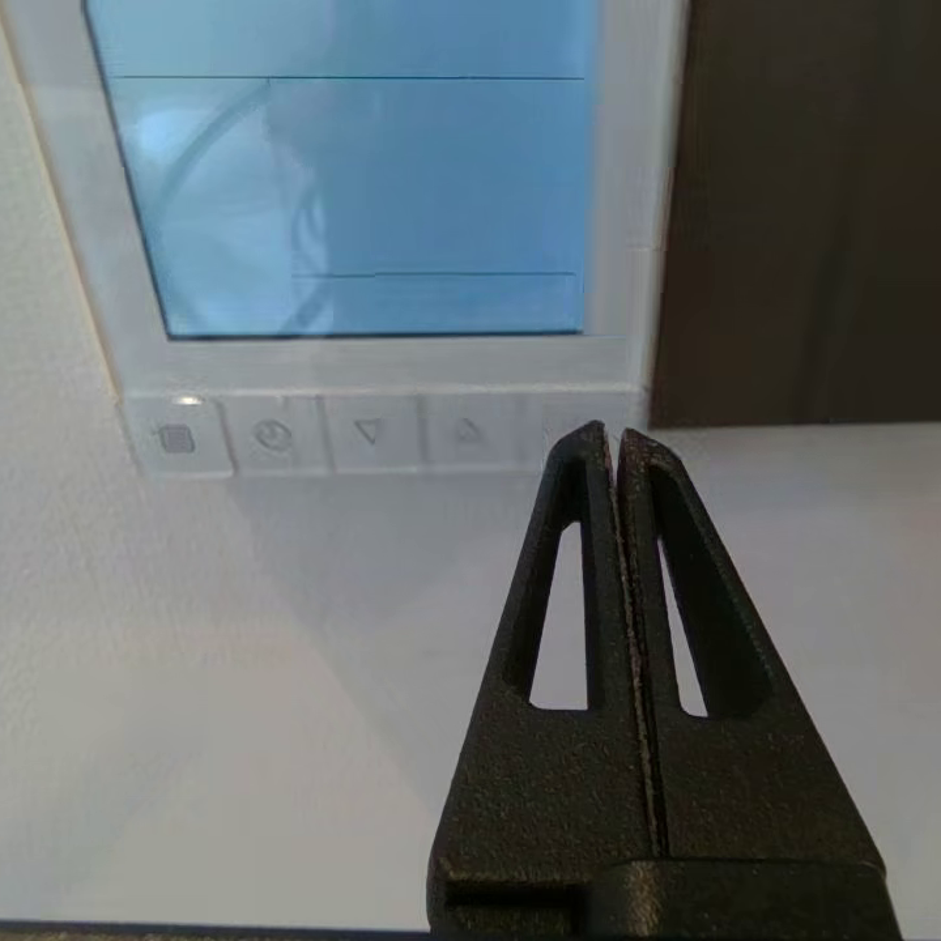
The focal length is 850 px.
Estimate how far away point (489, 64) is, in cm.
11.7
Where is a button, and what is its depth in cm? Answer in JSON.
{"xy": [370, 420], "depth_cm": 14.5}
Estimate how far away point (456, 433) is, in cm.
14.7
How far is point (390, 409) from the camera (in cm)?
14.4
